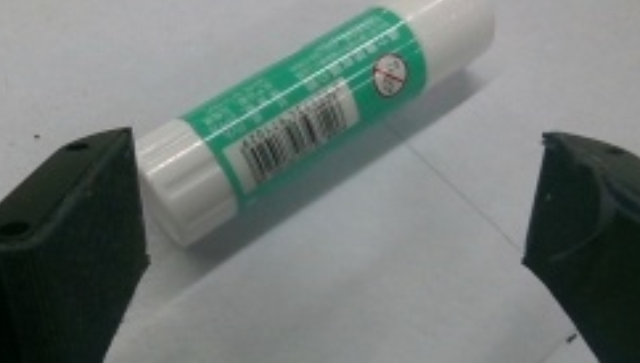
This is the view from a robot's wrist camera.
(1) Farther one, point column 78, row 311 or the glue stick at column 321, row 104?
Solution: The glue stick at column 321, row 104.
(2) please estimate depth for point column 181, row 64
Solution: 0.165 metres.
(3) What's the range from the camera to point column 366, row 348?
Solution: 0.124 metres.
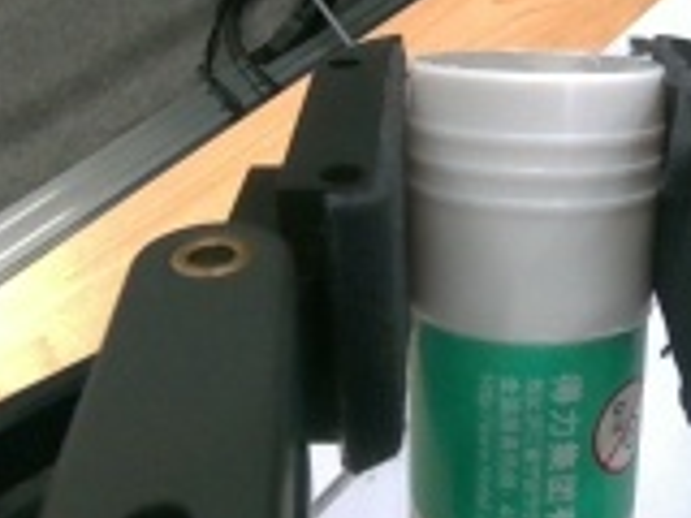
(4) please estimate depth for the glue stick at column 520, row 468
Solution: 0.099 metres.
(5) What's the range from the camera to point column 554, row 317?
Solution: 0.095 metres.
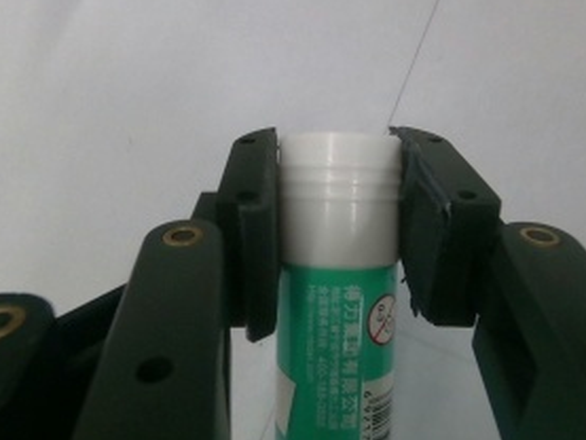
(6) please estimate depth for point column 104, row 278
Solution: 0.161 metres.
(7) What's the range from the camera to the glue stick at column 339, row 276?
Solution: 0.096 metres.
